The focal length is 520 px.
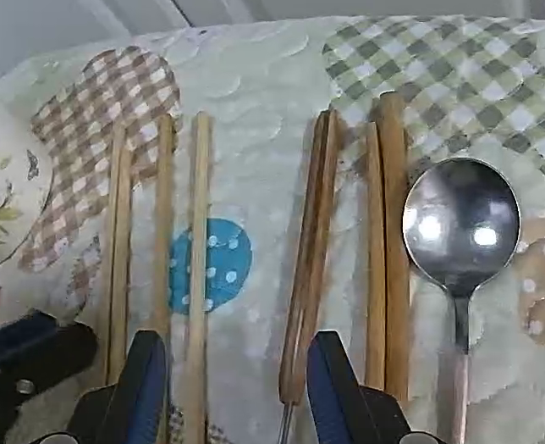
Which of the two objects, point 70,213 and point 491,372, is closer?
point 491,372

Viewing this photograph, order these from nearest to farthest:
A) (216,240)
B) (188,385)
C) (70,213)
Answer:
(188,385) < (216,240) < (70,213)

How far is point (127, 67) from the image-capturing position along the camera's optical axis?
0.29 metres

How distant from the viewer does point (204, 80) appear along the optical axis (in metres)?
0.26

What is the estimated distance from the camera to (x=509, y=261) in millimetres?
159

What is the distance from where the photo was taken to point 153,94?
0.873 ft

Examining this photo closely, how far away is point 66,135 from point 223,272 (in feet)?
0.50

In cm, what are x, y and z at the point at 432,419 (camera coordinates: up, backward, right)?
(-6.0, -14.7, 5.0)

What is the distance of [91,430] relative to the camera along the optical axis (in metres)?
0.08

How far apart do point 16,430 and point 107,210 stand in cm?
11.4

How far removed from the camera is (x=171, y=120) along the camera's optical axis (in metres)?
0.25

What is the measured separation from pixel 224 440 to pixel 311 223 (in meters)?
0.08

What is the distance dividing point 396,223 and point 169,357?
9.7cm

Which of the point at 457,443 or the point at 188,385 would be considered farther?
the point at 188,385

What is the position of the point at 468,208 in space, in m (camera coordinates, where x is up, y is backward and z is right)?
(0.004, -0.161, 0.063)

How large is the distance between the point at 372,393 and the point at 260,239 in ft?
0.35

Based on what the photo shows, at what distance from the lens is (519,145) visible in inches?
6.85

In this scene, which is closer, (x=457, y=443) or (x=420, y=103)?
(x=457, y=443)

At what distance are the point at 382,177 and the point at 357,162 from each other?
14 millimetres

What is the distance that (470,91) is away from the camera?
0.19 metres

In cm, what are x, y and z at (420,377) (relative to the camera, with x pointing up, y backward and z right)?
(-4.8, -15.5, 4.7)

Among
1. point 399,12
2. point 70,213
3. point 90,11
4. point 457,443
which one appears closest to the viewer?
point 457,443

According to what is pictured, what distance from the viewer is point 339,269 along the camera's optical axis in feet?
0.60
